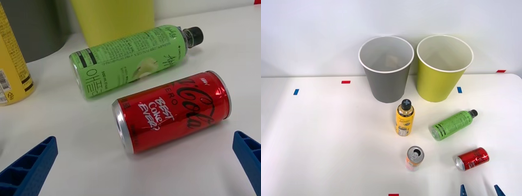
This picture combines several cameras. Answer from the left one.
> Hey, how wide's the green bottle @ (132,59), in cm? Roughly is fine.
6 cm
> How far does the green bottle @ (132,59) lie from the point of view of this shot, in cm? Roughly is fine.
32 cm
